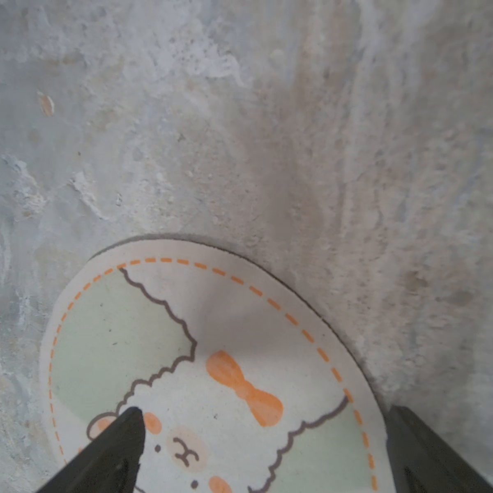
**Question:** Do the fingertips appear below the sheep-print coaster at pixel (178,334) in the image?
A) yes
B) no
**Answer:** A

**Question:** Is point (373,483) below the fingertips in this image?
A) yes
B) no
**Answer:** A

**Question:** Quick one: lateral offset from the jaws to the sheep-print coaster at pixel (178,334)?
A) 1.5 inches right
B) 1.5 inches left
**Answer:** B

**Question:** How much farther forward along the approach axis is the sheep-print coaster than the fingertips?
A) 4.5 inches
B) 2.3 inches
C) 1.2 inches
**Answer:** C

